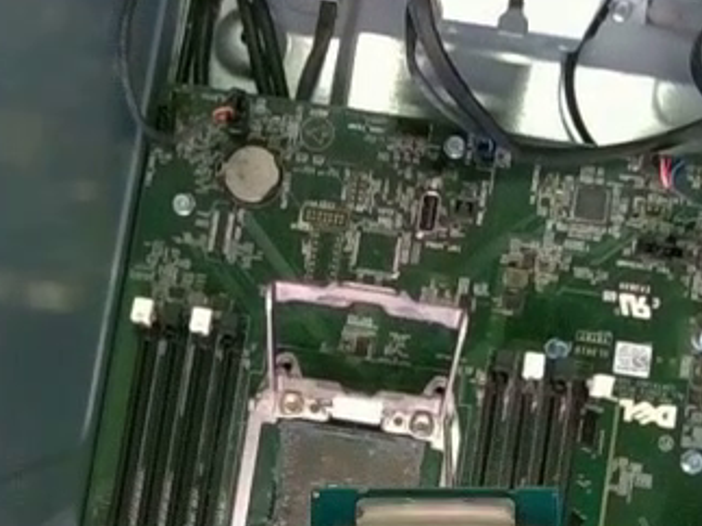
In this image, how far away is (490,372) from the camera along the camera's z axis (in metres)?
0.302

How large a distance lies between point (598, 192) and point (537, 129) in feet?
0.116

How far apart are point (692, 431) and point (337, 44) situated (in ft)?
0.637

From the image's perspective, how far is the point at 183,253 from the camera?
31.6 centimetres

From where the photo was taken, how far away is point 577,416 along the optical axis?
29.5 centimetres

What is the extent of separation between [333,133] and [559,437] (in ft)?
0.443

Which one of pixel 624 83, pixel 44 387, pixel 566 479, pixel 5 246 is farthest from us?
pixel 624 83

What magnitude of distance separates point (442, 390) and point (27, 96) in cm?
16.9

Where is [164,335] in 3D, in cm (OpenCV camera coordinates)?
(-6.5, 2.6, 30.6)

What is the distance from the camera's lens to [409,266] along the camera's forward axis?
31.1cm

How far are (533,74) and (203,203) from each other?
0.134 m

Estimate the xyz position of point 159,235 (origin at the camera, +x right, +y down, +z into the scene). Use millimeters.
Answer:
(-69, -10, 316)

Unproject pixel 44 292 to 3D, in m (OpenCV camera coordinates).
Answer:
(-0.089, 0.009, 0.254)

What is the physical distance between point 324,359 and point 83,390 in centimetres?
8.3

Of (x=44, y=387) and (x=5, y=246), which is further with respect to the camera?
(x=44, y=387)

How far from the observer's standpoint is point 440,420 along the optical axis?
0.993 ft

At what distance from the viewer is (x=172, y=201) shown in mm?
317

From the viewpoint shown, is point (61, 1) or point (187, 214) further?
point (187, 214)

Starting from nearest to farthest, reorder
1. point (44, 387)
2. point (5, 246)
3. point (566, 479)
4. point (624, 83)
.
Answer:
point (5, 246)
point (44, 387)
point (566, 479)
point (624, 83)

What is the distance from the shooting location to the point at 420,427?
0.302 m

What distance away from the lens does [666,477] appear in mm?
301

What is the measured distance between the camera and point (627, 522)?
0.301m

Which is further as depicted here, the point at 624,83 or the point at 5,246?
the point at 624,83
